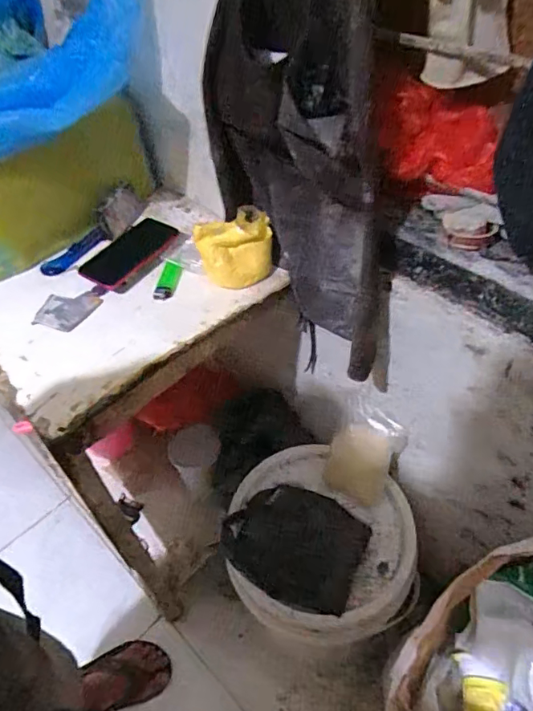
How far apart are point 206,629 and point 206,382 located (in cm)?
52.7

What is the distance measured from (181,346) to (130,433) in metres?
0.62

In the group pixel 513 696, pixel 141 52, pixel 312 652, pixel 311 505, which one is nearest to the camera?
pixel 513 696

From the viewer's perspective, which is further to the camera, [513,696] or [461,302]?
[461,302]

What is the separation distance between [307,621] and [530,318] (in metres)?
0.53

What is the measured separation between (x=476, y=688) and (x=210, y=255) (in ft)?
1.85

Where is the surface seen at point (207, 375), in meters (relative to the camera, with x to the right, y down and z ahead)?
(-0.121, 0.042, 1.033)

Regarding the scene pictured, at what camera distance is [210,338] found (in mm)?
658

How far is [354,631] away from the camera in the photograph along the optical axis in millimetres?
753

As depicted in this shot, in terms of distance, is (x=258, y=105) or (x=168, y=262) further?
(x=168, y=262)

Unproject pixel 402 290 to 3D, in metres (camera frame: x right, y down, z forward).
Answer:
(0.173, -0.083, 0.643)

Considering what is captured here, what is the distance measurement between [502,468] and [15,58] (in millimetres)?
1025

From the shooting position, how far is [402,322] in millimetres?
657

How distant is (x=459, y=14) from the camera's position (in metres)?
0.46

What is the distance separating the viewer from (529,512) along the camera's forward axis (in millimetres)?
695

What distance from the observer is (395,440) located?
2.691ft

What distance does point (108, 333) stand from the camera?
0.67m

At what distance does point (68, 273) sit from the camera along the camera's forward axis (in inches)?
29.68

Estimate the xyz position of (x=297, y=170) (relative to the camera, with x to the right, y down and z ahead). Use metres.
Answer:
(0.037, -0.223, 0.608)

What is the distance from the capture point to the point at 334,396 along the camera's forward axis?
0.88m

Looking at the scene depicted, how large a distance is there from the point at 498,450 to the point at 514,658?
0.28 metres

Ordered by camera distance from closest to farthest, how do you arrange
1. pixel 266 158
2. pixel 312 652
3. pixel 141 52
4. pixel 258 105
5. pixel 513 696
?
pixel 513 696, pixel 258 105, pixel 266 158, pixel 141 52, pixel 312 652

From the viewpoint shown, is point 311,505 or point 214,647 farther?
point 214,647
